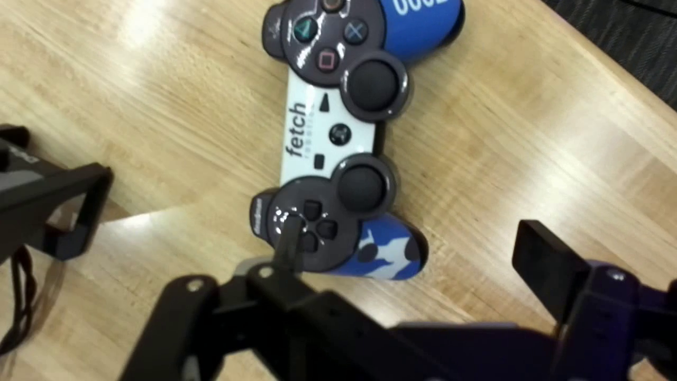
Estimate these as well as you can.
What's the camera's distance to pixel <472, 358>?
About 8 centimeters.

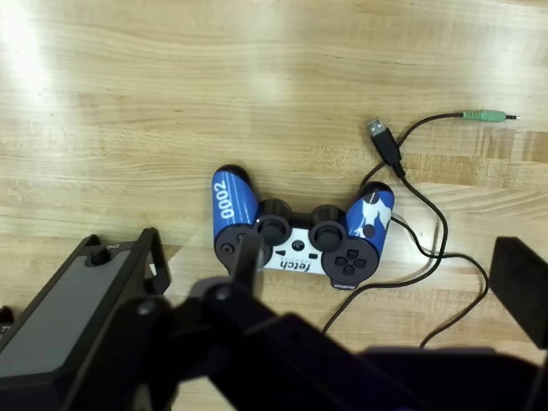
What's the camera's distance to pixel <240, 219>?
About 33 centimeters.

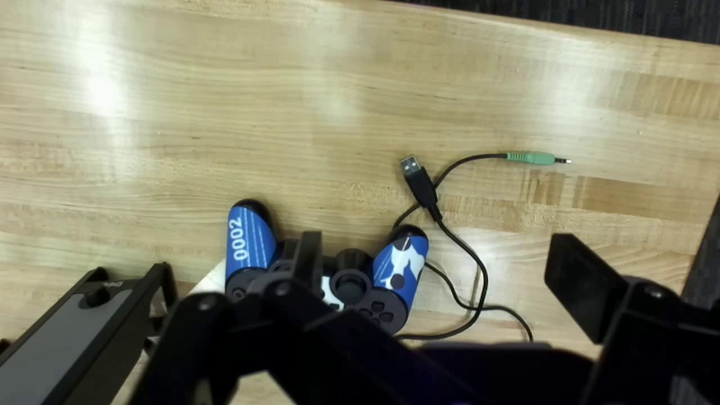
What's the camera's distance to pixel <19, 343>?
About 26 centimeters.

